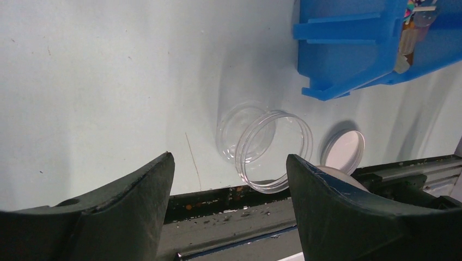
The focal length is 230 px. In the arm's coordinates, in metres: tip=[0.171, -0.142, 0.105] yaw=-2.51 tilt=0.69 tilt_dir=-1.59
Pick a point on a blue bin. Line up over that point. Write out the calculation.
Blue bin: at (347, 32)
Where the gripper would land: (185, 117)
Offset right in the picture ≈ 0.119 m
Offset up in the picture ≈ 0.079 m
Picture right, in the arm's axes = (cos(yaw), sin(yaw)) = (cos(-2.51), sin(-2.51)) = (-0.807, -0.590)
Picture up, in the arm's axes = (-sin(yaw), cos(yaw)) = (0.590, -0.807)
Move = offset right × picture right + offset up × picture up = 0.119 × (-0.807, -0.590) + 0.079 × (0.590, -0.807) = (-0.049, -0.134) m
Goal = tip + move = (0.171, -0.142) + (-0.049, -0.134) = (0.122, -0.276) m
Distance to move = √((-0.049)² + (-0.134)²) = 0.143 m
Lined up before the move (within 0.02 m)? 0.143 ≥ 0.02, so no
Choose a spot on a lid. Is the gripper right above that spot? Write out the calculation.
Lid: at (342, 152)
Where the gripper would land: (185, 117)
Offset right in the picture ≈ 0.244 m
Offset up in the picture ≈ -0.091 m
Picture right, in the arm's axes = (cos(yaw), sin(yaw)) = (cos(-2.51), sin(-2.51)) = (-0.807, -0.590)
Picture up, in the arm's axes = (-sin(yaw), cos(yaw)) = (0.590, -0.807)
Move = offset right × picture right + offset up × picture up = 0.244 × (-0.807, -0.590) + (-0.091) × (0.590, -0.807) = (-0.251, -0.071) m
Goal = tip + move = (0.171, -0.142) + (-0.251, -0.071) = (-0.080, -0.213) m
Distance to move = √((-0.251)² + (-0.071)²) = 0.261 m
Lined up (within 0.02 m)? 0.261 ≥ 0.02, so no
